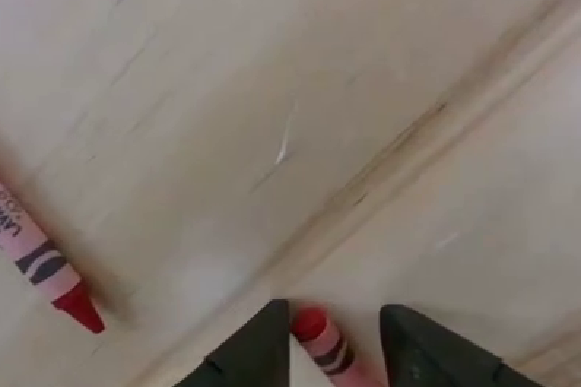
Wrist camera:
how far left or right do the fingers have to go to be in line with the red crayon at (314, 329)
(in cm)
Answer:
Left: 0.6 centimetres.
